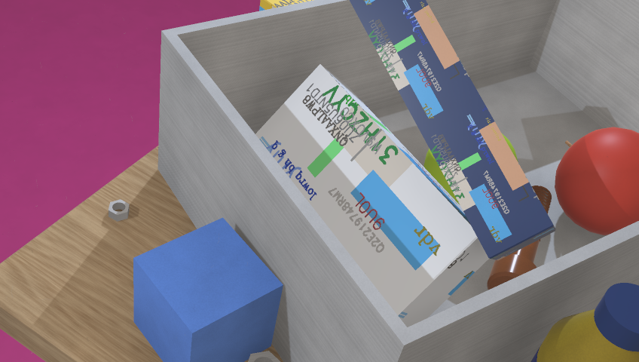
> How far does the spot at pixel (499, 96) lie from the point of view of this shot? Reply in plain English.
I'd say 71.5 centimeters.
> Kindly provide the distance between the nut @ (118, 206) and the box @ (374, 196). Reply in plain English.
Straight line: 17.8 centimeters.
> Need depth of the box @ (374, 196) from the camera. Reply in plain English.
The camera is 50.5 centimeters from the box @ (374, 196).
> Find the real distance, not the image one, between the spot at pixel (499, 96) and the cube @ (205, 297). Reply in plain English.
~38.2 centimeters
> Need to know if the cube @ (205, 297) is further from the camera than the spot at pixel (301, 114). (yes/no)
no
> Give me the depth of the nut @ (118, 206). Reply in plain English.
That's 55.0 centimeters.
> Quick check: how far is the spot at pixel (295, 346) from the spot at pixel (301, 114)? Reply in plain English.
roughly 16.8 centimeters
